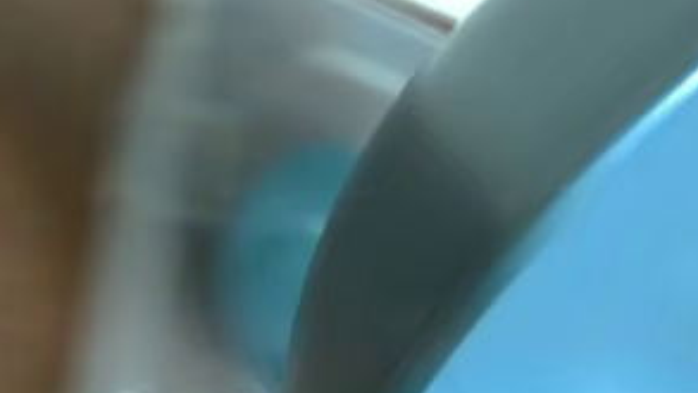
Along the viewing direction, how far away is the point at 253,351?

18.0 inches.

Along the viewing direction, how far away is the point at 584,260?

5.1 inches.

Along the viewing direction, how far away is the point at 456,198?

2.9 inches.

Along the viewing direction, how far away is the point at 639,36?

2.6 inches.

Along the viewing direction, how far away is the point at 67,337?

15.6 inches.

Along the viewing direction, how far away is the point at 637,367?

5.6 inches.

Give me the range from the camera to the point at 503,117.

3.0 inches.

